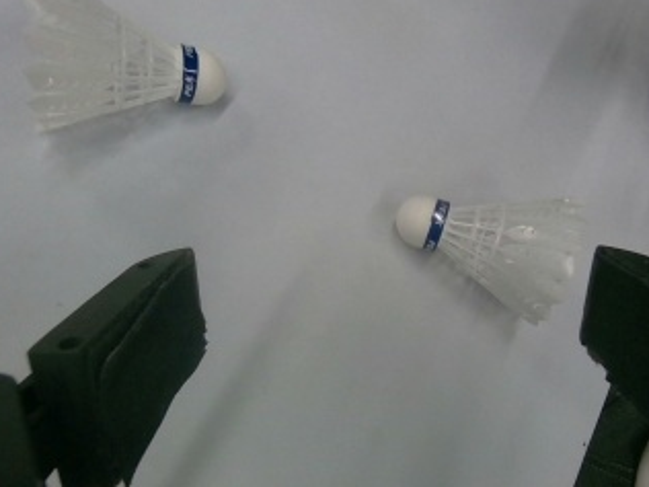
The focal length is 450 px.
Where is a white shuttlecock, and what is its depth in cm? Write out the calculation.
Location: (105, 70)
Endpoints: (40, 61), (216, 61)
Size in pixels = 216 - 40 = 176 px
Real size ~ 7.0 cm
Depth = focal length * real size / size in pixels = 450 * 7.0 / 176 = 17.9 cm
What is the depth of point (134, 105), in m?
0.211
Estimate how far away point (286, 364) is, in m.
0.199
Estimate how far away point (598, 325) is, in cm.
8.7
